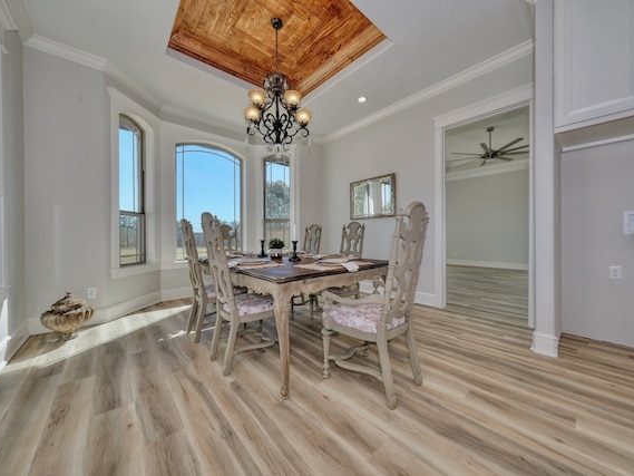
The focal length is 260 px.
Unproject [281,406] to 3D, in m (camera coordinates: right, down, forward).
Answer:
(-0.20, 0.99, 1.52)

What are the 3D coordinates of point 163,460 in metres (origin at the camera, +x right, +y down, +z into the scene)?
(-0.68, 1.00, 1.17)

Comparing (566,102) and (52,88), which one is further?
(52,88)

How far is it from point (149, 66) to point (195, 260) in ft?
7.77

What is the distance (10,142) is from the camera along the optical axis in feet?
7.44

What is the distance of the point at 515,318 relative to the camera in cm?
291

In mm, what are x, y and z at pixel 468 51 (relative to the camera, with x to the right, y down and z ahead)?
(1595, -1945, 2664)

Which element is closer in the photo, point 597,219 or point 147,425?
point 147,425

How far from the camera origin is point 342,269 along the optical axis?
6.37ft

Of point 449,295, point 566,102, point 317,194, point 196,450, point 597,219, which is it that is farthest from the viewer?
point 317,194

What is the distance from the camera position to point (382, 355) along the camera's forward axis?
1.52 metres

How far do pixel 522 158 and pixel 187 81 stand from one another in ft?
23.6

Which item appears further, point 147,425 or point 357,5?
point 357,5

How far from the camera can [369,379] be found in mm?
1789

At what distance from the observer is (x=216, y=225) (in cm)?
195

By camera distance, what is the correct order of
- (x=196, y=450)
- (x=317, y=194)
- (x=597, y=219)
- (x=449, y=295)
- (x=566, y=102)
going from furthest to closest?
1. (x=317, y=194)
2. (x=449, y=295)
3. (x=597, y=219)
4. (x=566, y=102)
5. (x=196, y=450)

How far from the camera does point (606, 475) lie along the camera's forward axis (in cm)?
104

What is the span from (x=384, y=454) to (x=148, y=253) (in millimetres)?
3805

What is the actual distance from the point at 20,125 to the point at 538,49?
15.1 feet

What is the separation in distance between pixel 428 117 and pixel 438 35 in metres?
1.11

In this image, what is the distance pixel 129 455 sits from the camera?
1.20 m

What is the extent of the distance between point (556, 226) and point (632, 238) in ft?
2.15

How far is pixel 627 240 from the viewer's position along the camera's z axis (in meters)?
2.14
